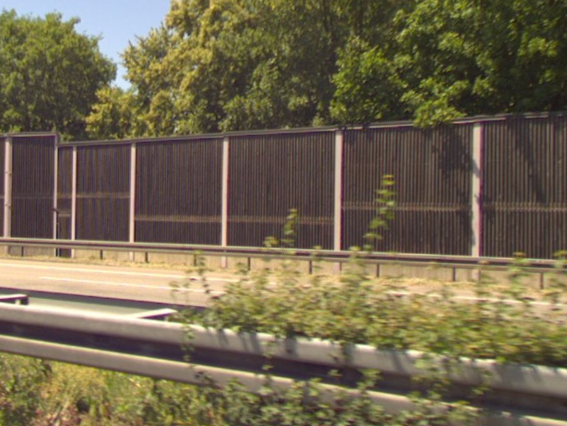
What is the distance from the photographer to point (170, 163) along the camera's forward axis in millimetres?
29312

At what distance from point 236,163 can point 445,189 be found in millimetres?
6795

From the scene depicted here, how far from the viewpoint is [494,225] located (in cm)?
2424

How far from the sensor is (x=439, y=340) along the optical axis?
34.5ft

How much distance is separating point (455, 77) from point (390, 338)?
52.7ft

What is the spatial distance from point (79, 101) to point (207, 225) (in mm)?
14607

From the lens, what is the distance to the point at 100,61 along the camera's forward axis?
4090cm

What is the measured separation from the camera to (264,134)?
27.5 metres

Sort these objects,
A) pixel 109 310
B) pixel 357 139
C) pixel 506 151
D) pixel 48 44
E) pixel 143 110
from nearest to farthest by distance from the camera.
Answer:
pixel 109 310 → pixel 506 151 → pixel 357 139 → pixel 143 110 → pixel 48 44

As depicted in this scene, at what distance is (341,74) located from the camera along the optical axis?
26345mm

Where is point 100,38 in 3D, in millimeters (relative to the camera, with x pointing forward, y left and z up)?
(41945, 9267, 8673)

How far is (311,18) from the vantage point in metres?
27.6

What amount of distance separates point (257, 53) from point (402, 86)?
522 centimetres

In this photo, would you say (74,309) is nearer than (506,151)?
Yes

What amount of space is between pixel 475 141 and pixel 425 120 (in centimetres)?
138

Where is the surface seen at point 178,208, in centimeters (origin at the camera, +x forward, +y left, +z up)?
(2915, 363, 13)

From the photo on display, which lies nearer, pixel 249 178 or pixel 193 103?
pixel 249 178

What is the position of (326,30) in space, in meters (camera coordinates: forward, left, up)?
(29.80, -1.36, 6.10)

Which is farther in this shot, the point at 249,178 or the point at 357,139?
the point at 249,178

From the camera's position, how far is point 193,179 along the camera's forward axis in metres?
28.9

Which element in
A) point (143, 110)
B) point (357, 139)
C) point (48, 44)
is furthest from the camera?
point (48, 44)

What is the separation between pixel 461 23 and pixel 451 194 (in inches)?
188

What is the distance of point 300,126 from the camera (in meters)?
28.6
